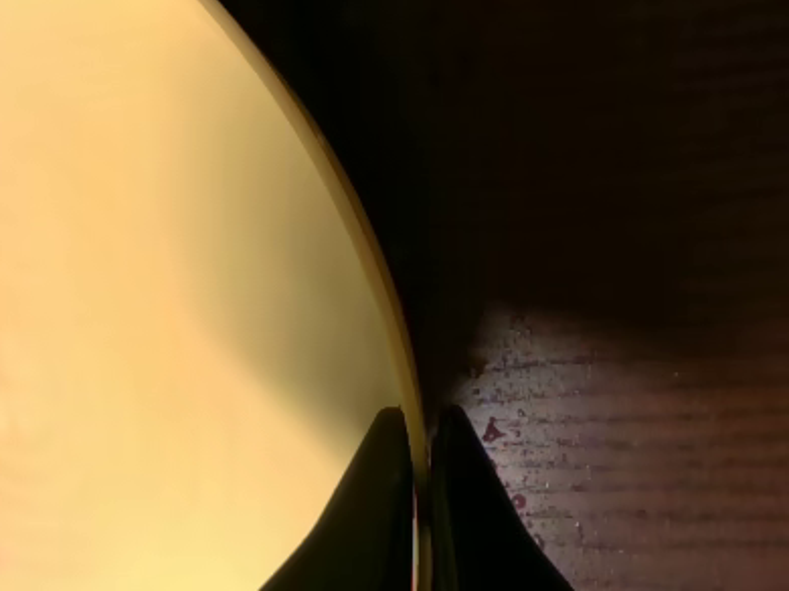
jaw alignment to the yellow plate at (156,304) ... 0.043 m to the left; 0.013 m up
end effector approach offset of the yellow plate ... 0.022 m
